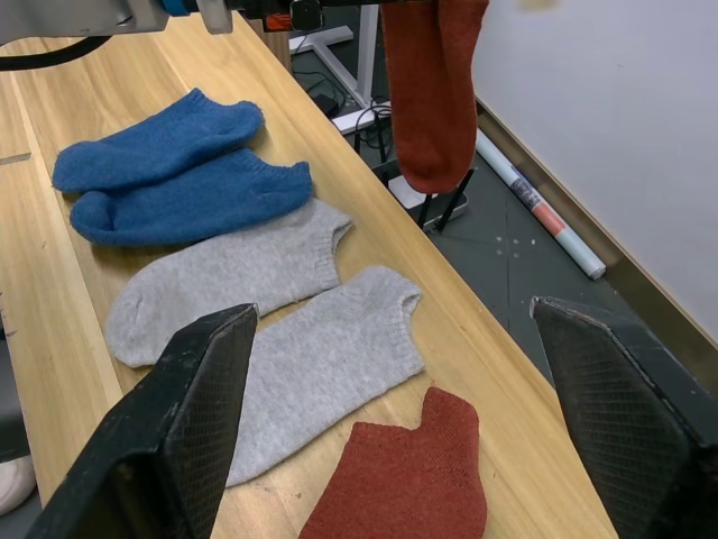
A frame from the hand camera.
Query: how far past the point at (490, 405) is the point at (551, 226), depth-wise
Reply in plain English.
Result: About 85.5 cm.
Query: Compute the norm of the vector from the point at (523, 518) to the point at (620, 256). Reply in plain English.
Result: Somewhere around 95.5 cm.
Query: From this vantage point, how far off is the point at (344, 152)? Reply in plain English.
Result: Looks like 39.4 cm.
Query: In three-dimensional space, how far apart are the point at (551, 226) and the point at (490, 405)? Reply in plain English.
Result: I get 96.8 cm.
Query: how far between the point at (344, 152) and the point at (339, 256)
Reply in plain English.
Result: Estimated: 11.4 cm.
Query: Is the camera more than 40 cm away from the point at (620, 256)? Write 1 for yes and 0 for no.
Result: 1
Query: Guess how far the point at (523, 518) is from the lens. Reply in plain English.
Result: Close to 23.4 cm.
